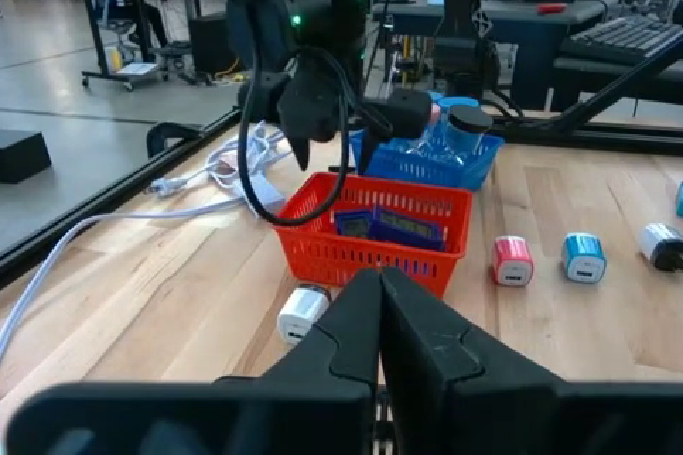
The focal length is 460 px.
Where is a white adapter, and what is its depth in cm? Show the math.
Pixel: (303, 308)
Endpoints: (281, 335), (320, 287)
Apparent span = √((320 − 281)² + (335 − 287)²) = 62 px
Actual span ≈ 4.4 cm
Depth = focal length × actual span ÷ apparent span = 460 × 4.4 ÷ 62 = 32.6 cm
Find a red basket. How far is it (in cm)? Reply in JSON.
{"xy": [325, 255], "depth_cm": 36.4}
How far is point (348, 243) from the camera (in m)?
0.35
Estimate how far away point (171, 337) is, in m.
0.34
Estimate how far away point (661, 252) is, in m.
0.40
